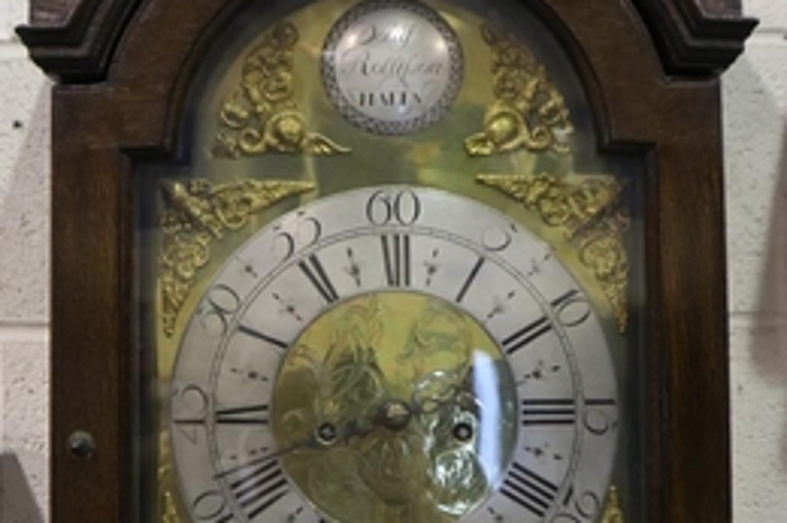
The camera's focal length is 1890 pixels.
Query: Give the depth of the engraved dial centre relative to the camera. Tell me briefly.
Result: I'd say 117.7 centimeters.
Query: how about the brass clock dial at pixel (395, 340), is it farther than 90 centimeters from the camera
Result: yes
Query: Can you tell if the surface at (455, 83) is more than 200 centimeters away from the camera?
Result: no
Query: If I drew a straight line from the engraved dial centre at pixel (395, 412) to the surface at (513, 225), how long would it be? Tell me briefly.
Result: Estimated: 13.9 centimeters.
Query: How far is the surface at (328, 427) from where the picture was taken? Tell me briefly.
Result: Its depth is about 117.7 centimeters.
